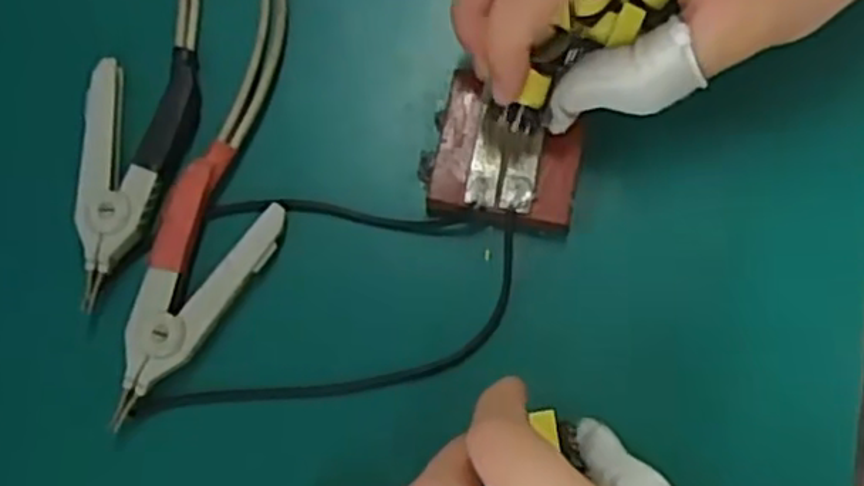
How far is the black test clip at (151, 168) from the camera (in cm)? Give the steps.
Opposite edges: (114, 57), (89, 312)
Real size ~ 8.8 cm
Size in the image = sqrt((114 - 89)**2 + (312 - 57)**2) = 256 px
Focal length ~ 870 px
Distance = focal length * real size / size in the image = 870 * 8.8 / 256 = 29.9 cm
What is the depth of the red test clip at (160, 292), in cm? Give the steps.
Opposite edges: (284, 211), (112, 431)
Real size ~ 9.3 cm
Size in the image = sqrt((284 - 112)**2 + (431 - 211)**2) = 279 px
Distance = focal length * real size / size in the image = 870 * 9.3 / 279 = 29.0 cm
